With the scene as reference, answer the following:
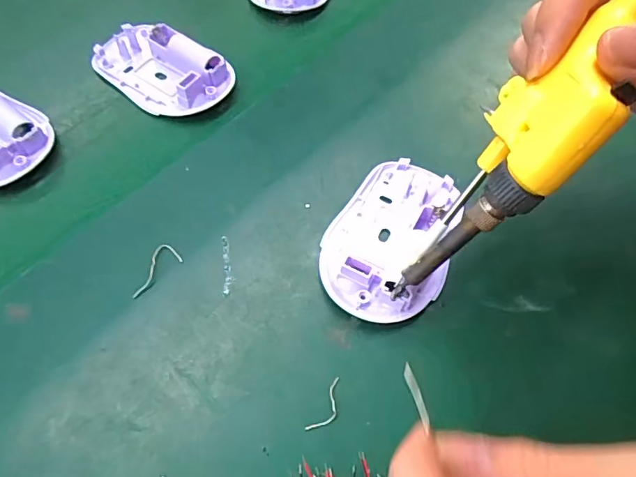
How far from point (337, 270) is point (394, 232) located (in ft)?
0.130

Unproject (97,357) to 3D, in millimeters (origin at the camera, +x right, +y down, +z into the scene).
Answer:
(-101, 54, 226)

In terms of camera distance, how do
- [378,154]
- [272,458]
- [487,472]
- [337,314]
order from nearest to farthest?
[487,472] < [272,458] < [337,314] < [378,154]

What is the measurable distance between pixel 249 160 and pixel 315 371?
0.412 ft

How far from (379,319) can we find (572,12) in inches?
5.63

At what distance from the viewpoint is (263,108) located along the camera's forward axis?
0.304 meters

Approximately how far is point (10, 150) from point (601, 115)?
11.11 inches

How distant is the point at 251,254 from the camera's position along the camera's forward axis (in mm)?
254

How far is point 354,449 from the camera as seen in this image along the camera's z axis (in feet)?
0.692

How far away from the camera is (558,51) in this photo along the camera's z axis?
0.167 m

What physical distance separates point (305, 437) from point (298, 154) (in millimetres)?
156

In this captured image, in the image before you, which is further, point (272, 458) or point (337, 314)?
point (337, 314)

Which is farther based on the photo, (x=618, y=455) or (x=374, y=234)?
(x=374, y=234)

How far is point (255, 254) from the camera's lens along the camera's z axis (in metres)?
0.254

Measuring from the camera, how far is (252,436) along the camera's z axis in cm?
21.3

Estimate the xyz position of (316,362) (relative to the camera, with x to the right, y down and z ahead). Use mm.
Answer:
(-1, 57, 229)

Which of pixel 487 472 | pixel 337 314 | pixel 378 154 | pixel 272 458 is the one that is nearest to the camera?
pixel 487 472

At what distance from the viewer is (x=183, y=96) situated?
0.974 feet

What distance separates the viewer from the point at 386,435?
21.5 centimetres

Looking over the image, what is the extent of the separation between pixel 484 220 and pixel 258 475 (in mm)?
139

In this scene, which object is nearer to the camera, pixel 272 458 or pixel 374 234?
pixel 272 458

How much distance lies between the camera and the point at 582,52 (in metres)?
0.164

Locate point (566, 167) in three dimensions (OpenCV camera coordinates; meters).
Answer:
(0.081, -0.023, 0.162)
